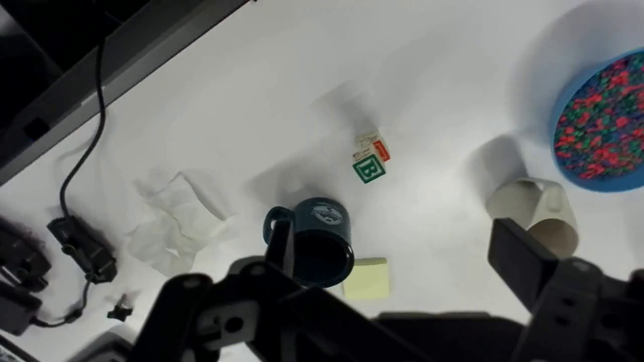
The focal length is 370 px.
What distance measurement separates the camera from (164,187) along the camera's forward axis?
0.570m

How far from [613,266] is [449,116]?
397mm

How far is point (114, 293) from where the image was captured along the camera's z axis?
2.295ft

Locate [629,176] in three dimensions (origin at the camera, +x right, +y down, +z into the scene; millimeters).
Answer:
(373, -9, 453)

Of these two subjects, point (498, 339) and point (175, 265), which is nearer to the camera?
point (498, 339)

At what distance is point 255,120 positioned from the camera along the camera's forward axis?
0.508m

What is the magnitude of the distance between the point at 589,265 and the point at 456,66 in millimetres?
388

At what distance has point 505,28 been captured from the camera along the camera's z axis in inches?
16.91

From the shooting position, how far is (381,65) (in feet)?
1.511

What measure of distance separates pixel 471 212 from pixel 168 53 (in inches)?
18.87

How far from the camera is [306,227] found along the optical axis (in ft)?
1.596

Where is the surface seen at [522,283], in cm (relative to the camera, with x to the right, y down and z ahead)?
(7.2, 3.6, 13.4)

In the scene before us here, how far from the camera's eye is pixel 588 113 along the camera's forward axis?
42.9cm

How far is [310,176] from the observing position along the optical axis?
1.800 feet

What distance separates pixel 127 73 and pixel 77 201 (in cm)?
23.8

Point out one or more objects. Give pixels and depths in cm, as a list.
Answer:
- crumpled tissue [176,221]: 59.4 cm
- cup [548,211]: 43.4 cm

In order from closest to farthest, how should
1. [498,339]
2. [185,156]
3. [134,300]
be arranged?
[498,339]
[185,156]
[134,300]

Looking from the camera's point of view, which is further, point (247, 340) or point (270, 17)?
point (270, 17)
